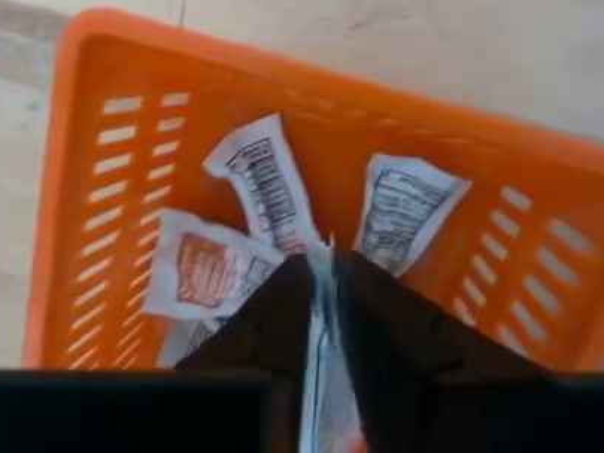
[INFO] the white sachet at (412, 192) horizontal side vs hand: Right.
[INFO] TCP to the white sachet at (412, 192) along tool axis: 3.1 centimetres.
